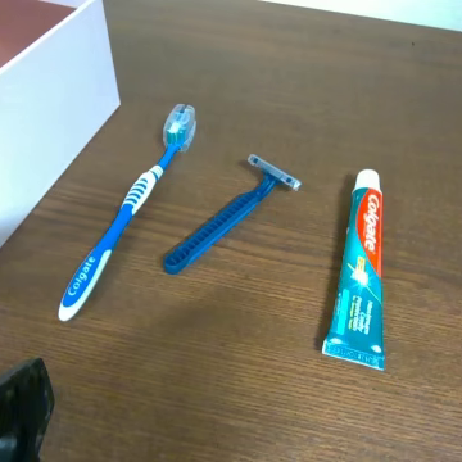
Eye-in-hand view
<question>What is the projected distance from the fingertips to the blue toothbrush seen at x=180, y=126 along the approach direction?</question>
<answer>25.9 centimeters</answer>
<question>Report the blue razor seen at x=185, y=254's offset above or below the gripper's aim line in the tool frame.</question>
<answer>5.4 centimeters down</answer>
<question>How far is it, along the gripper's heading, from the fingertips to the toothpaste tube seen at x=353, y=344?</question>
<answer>11.1 centimeters</answer>
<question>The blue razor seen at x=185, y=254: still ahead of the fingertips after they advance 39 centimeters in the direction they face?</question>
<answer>nope</answer>
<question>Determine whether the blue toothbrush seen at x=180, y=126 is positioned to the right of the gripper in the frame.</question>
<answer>nope</answer>
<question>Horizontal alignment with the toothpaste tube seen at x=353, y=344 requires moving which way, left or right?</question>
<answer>right</answer>
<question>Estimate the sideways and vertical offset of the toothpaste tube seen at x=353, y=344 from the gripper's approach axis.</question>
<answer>5.6 centimeters right; 8.2 centimeters down</answer>
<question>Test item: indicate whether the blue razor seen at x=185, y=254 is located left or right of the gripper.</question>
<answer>left</answer>
